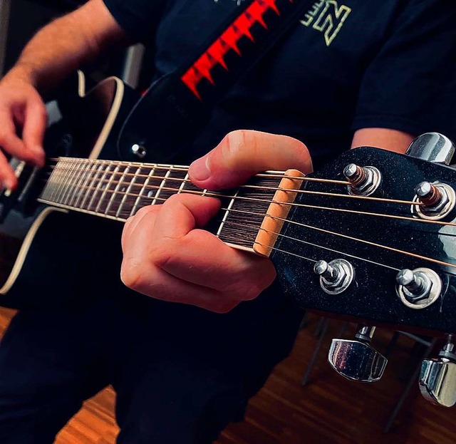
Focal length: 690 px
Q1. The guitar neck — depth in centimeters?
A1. 61.6

